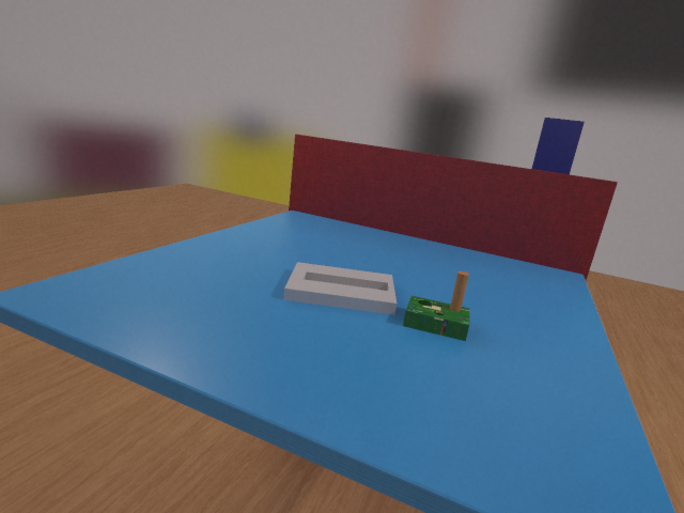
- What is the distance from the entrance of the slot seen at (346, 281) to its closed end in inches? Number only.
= 0.6
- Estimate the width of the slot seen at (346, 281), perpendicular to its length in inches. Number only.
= 1.7
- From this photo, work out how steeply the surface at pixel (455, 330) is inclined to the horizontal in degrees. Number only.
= 90
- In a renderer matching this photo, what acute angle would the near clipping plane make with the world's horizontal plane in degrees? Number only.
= 72
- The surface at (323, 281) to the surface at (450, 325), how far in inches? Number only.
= 10.5
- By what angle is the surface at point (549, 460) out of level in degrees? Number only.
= 0
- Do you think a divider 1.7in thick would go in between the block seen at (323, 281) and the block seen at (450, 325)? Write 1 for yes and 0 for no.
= 0
